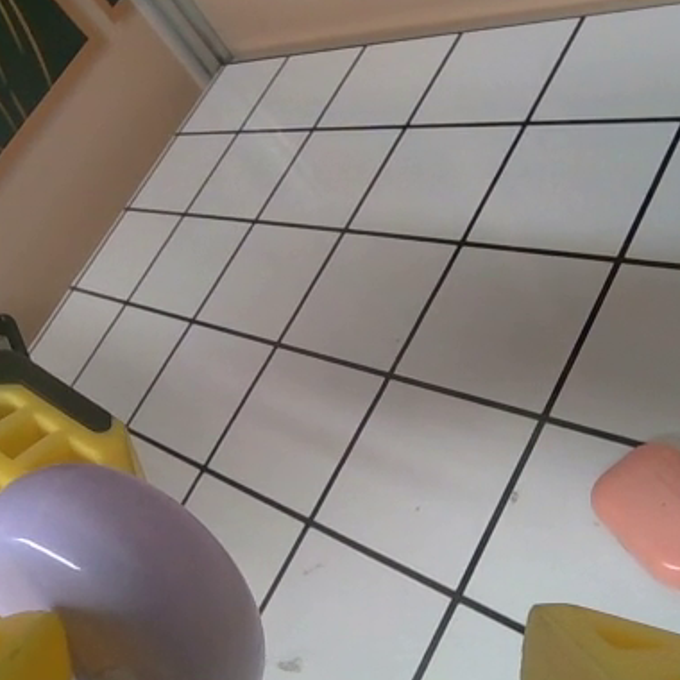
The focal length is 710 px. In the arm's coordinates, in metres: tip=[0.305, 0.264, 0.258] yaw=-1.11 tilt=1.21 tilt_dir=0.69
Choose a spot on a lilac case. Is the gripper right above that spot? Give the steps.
Lilac case: at (111, 611)
Going straight down, the gripper lands: below the picture
Error right in the picture ≈ -0.014 m
Error up in the picture ≈ 0.001 m
Picture right, in the arm's axes = (cos(yaw), sin(yaw)) = (cos(-1.11), sin(-1.11)) = (0.445, -0.896)
Picture up, in the arm's axes = (-sin(yaw), cos(yaw)) = (0.896, 0.445)
Move = error right * picture right + error up * picture up = -0.014 * (0.445, -0.896) + 0.001 * (0.896, 0.445) = (-0.005, 0.013) m
Target = tip + move = (0.305, 0.264) + (-0.005, 0.013) = (0.300, 0.277) m
Distance to move = sqrt((-0.005)^2 + 0.013^2) = 0.014 m
Lined up (within 0.02 m)? 0.014 < 0.02, so yes
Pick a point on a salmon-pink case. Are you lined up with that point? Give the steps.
Salmon-pink case: at (673, 512)
Going straight down, the gripper lands: below the picture
Error right in the picture ≈ 0.047 m
Error up in the picture ≈ 0.106 m
Picture right, in the arm's axes = (cos(yaw), sin(yaw)) = (cos(-1.11), sin(-1.11)) = (0.445, -0.896)
Picture up, in the arm's axes = (-sin(yaw), cos(yaw)) = (0.896, 0.445)
Move = error right * picture right + error up * picture up = 0.047 * (0.445, -0.896) + 0.106 * (0.896, 0.445) = (0.116, 0.005) m
Target = tip + move = (0.305, 0.264) + (0.116, 0.005) = (0.421, 0.269) m
Distance to move = sqrt(0.116^2 + 0.005^2) = 0.116 m
Lined up (within 0.02 m)? 0.116 >= 0.02, so no
